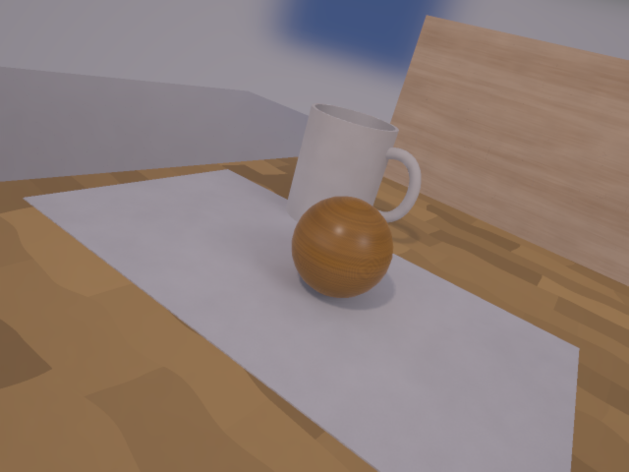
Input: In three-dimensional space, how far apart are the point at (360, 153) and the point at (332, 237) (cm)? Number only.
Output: 12.1
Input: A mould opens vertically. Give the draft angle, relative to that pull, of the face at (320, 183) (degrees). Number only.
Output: 0
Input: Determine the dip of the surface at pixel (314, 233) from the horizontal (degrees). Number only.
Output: 65
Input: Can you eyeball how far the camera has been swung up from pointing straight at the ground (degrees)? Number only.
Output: 65
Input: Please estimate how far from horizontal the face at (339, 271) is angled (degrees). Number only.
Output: 89
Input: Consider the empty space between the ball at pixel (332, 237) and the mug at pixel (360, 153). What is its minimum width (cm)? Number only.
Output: 5.6
